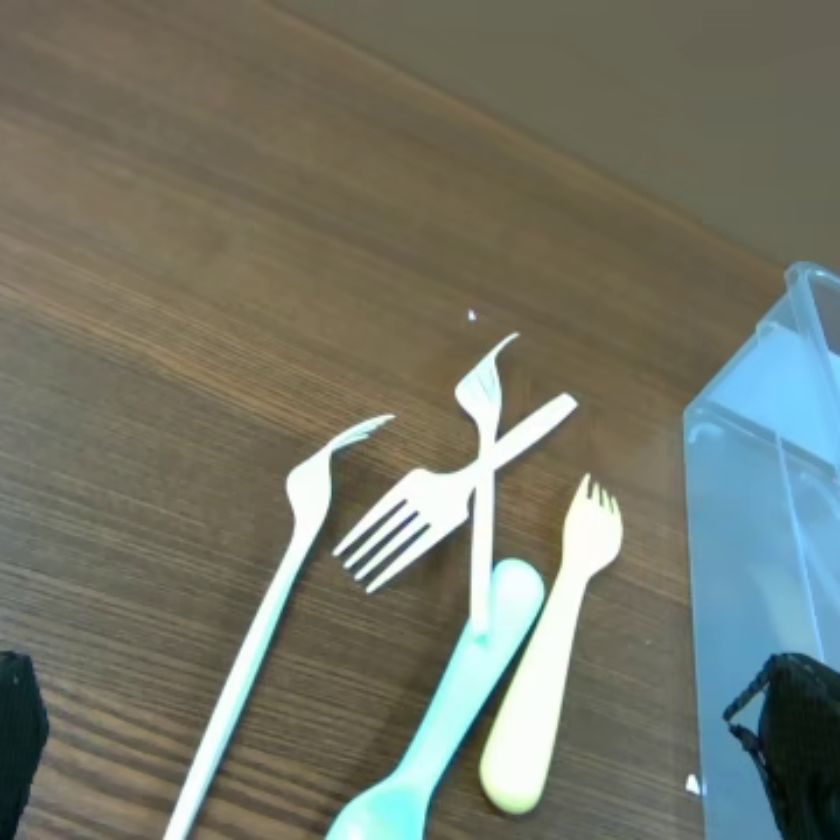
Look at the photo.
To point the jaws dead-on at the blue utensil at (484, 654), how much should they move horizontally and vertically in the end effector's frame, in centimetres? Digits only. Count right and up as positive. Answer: (2.8, -11.2)
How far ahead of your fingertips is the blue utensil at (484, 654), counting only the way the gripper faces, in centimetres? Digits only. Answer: 12.6
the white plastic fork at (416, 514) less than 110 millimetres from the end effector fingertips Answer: no
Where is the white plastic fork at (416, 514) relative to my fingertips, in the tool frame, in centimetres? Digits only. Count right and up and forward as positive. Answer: (0.5, -7.9, 16.2)
